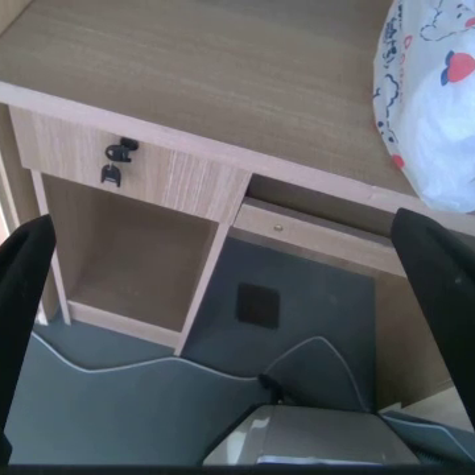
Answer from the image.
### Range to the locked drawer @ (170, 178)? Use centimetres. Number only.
47.9

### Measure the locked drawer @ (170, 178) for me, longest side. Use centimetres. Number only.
26.1

